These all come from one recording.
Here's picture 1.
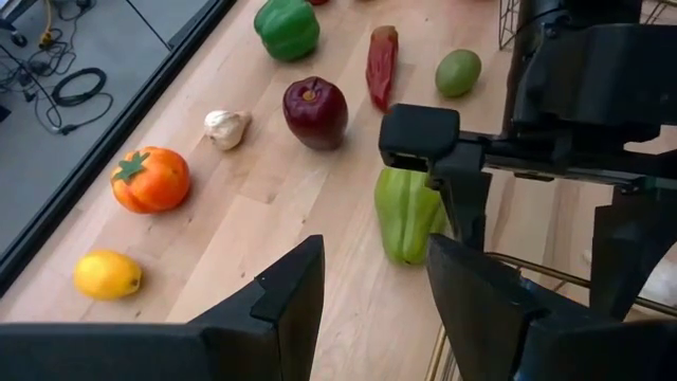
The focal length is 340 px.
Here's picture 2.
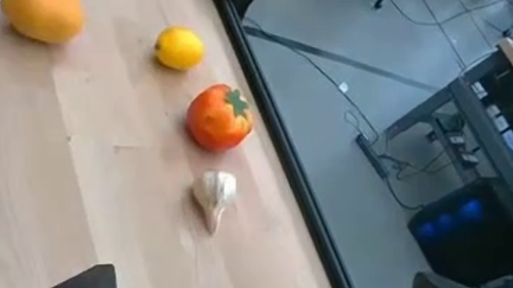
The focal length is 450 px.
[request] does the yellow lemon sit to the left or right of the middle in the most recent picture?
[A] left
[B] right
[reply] [A]
